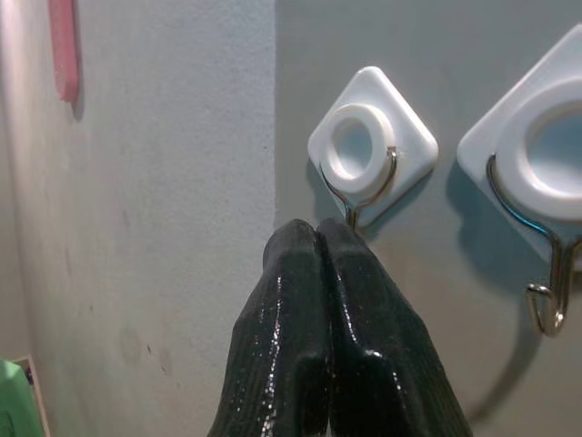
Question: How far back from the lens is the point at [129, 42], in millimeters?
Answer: 313

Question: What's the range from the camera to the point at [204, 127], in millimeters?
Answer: 226

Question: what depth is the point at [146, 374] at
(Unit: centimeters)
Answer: 35.8

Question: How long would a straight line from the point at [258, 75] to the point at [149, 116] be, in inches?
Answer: 5.9

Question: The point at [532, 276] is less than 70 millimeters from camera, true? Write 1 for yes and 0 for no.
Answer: 0

